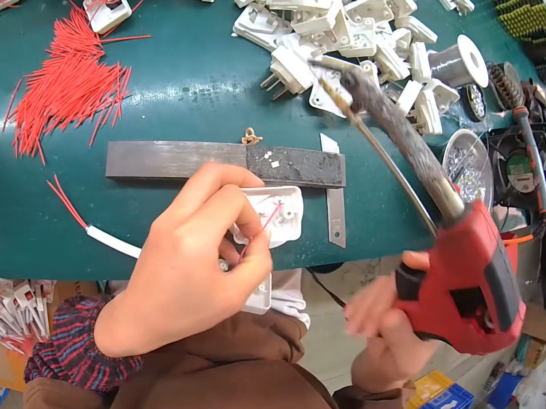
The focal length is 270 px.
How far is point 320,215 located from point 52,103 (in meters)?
0.257

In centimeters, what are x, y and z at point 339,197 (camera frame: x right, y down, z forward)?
(6.1, -0.7, 24.7)

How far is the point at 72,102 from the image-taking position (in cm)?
17.0

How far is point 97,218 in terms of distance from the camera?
0.188 metres

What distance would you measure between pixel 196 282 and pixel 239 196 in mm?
55

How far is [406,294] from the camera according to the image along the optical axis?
160 millimetres

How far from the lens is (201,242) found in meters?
0.134

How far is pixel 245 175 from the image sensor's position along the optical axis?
0.184 meters

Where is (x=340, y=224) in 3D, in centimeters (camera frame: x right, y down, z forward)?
(6.3, 1.8, 24.9)

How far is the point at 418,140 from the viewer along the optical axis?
0.111m

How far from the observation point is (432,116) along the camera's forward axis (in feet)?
0.785

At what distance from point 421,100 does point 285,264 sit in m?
0.223

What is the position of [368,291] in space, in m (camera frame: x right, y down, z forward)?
(0.072, 0.062, 0.187)

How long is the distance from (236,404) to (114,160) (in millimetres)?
248

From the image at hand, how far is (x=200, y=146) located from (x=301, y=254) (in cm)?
12.5

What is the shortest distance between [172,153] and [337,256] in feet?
0.562

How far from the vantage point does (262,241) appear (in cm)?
17.1

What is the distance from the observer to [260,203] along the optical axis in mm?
196
